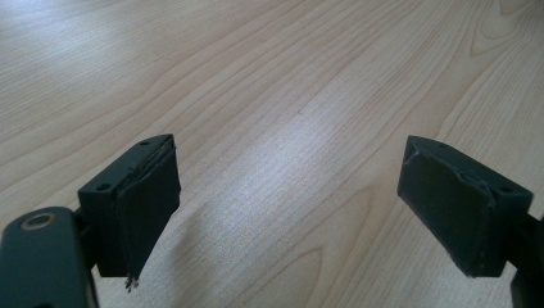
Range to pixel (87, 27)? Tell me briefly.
Somewhere near 17.9 centimetres.
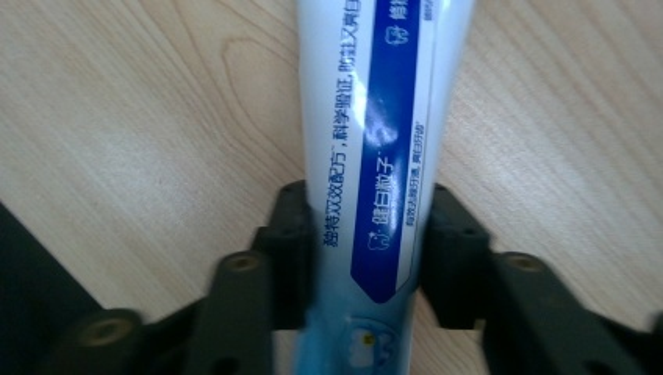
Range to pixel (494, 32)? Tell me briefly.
Somewhere near 10.6 centimetres.
